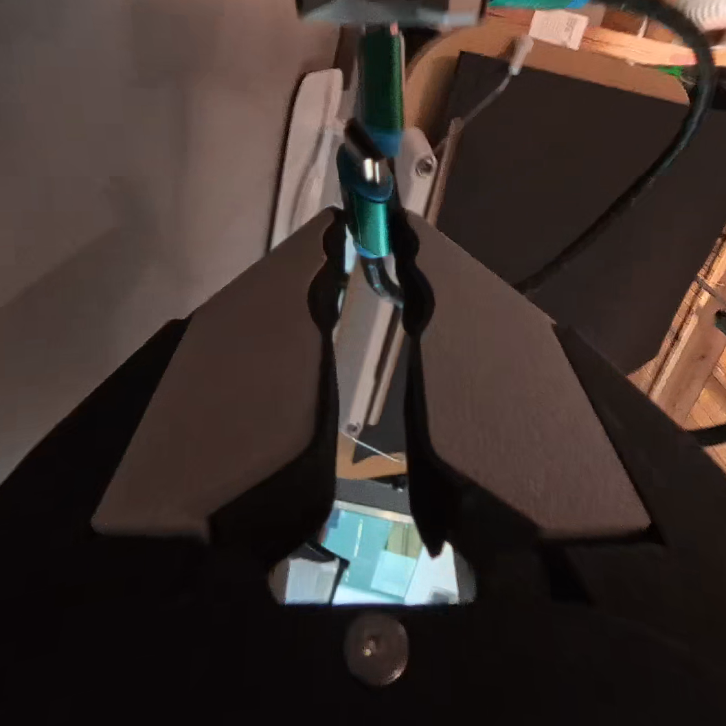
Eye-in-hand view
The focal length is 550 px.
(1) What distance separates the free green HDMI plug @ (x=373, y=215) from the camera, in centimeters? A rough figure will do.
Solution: 13 centimeters
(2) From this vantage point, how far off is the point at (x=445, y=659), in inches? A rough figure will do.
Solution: 2 inches
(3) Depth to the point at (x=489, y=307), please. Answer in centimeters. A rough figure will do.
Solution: 10 centimeters
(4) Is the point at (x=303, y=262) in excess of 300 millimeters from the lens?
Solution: no
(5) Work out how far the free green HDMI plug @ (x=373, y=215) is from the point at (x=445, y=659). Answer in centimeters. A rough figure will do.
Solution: 10 centimeters
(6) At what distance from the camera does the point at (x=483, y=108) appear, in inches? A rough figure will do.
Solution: 11 inches
